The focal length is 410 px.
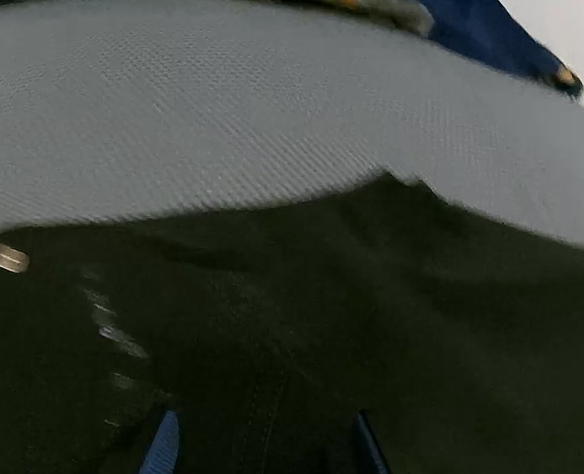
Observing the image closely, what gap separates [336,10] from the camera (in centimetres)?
46.9

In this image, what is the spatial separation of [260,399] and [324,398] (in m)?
0.02

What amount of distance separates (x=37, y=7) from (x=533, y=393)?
554 millimetres

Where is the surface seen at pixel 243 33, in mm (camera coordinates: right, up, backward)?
(-42, 196, -359)

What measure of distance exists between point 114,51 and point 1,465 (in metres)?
0.31

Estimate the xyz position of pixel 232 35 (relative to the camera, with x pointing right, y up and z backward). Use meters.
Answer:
(-0.051, 0.191, -0.352)

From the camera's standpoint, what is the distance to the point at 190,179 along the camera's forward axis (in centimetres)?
21.5

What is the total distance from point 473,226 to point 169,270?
0.18 m

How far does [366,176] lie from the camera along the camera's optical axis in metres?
0.26

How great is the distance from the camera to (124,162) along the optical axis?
0.21 m

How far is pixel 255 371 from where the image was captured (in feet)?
0.46

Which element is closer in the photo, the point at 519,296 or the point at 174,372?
the point at 174,372

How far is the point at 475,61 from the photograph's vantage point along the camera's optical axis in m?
0.50

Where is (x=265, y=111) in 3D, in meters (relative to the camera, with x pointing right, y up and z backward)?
(-0.017, 0.087, -0.275)

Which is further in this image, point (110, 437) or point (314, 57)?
point (314, 57)

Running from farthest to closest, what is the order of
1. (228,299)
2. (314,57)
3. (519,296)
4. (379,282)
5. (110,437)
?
(314,57), (519,296), (379,282), (228,299), (110,437)

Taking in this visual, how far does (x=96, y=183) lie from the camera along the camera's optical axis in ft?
0.65

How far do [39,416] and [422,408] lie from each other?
14.5cm

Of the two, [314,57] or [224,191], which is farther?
[314,57]

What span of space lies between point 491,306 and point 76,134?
25.6 cm

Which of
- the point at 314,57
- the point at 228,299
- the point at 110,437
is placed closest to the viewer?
the point at 110,437

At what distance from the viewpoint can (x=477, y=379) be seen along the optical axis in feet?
0.56

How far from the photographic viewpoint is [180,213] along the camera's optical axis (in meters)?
0.19
